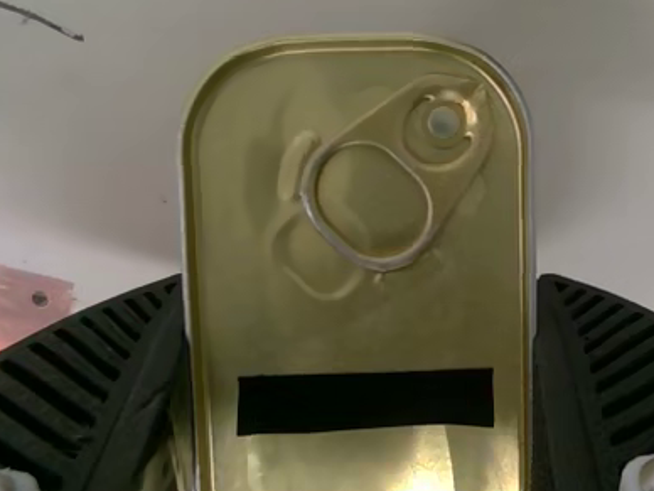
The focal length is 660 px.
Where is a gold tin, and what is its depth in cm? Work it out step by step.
Pixel: (359, 329)
Edges: (190, 347), (532, 338)
Size in the image = √((532 - 190)² + (347 - 338)²) = 342 px
True size ≈ 5.6 cm
Depth = focal length · true size / size in the image = 660 · 5.6 / 342 = 10.8 cm
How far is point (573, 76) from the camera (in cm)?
15.0
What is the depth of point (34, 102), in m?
0.142
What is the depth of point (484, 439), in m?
0.108
